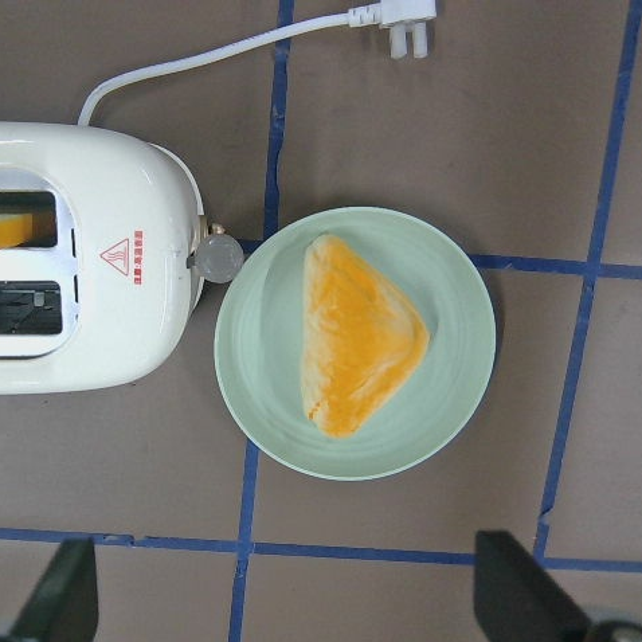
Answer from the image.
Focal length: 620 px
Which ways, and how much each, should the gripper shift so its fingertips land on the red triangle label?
left: 6.8cm, then up: 7.6cm, then forward: 13.6cm
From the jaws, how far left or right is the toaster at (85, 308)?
left: 8.4cm
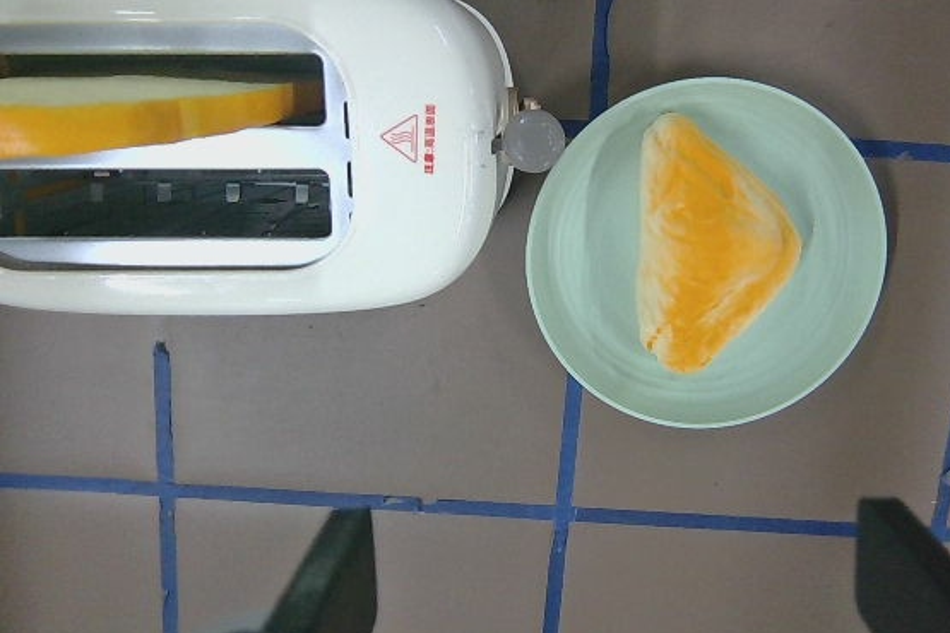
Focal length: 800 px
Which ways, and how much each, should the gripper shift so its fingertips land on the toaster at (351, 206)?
left: 8.7cm, then up: 5.4cm, then forward: 14.0cm
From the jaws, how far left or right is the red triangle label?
left: 6.7cm
